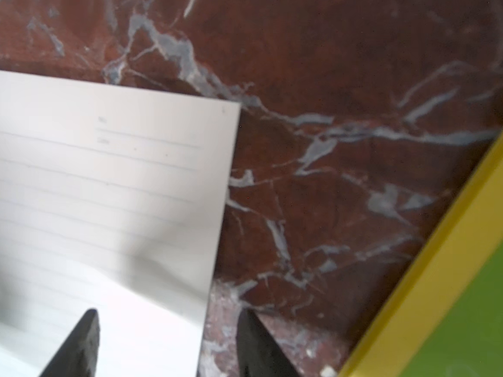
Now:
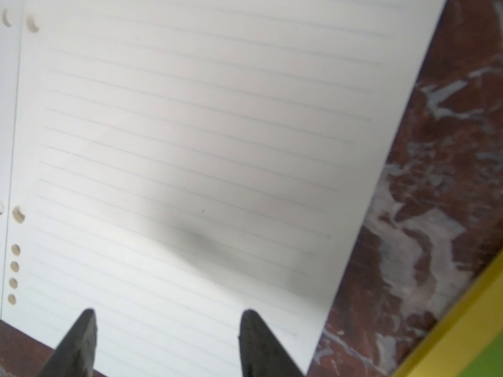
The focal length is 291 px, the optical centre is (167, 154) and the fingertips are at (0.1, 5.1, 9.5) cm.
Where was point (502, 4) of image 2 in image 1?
[272, 222]
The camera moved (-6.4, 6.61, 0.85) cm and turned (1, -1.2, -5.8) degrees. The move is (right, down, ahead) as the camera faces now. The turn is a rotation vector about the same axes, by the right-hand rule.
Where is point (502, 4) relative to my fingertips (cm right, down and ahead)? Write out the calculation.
Match in image 1: (272, 222)
Lens distortion: small
With the camera's turn undone = (272, 222) rotated by (-1, 1.2, 5.8) degrees = (272, 239)
Shift in y = 239 − 4 = 235 px
Pixels from centre = 239 − 154 = 85 px
Depth = (focal length × move down − pixels from centre × move ahead) / shift = (291 × 6.61 − 85 × 0.85) / 235 = (1923.51 − 72.25) / 235 = 1851.26 / 235 = 7.9 cm
Right of the camera ≈ 9.1 cm
Down from the camera ≈ -3.8 cm
Offset = (right, down, depth) − fingertips = (9.1, -3.8, 7.9) − (0.1, 5.1, 9.5) = (9.0, -8.9, -1.6) cm
Between the fingers? no
